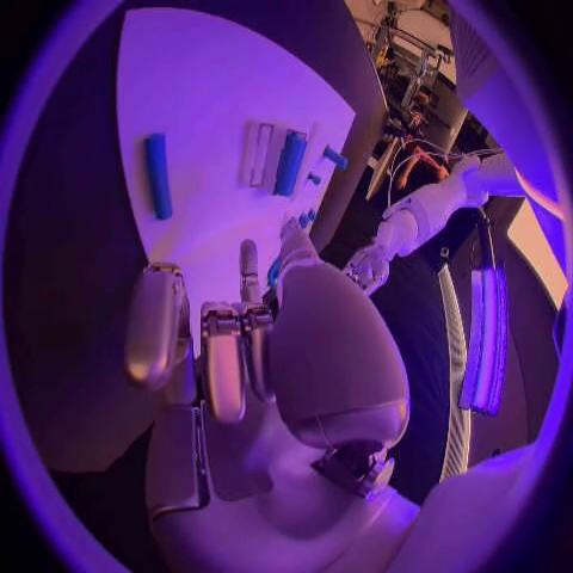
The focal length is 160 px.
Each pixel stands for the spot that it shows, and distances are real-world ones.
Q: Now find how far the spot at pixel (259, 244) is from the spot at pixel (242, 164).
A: 122 millimetres.
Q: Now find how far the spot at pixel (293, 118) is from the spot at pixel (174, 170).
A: 140 millimetres.
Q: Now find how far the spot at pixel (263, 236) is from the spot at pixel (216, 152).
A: 147 millimetres.
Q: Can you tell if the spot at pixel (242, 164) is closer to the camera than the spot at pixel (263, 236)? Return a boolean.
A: True
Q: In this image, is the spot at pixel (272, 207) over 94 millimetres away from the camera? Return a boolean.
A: True
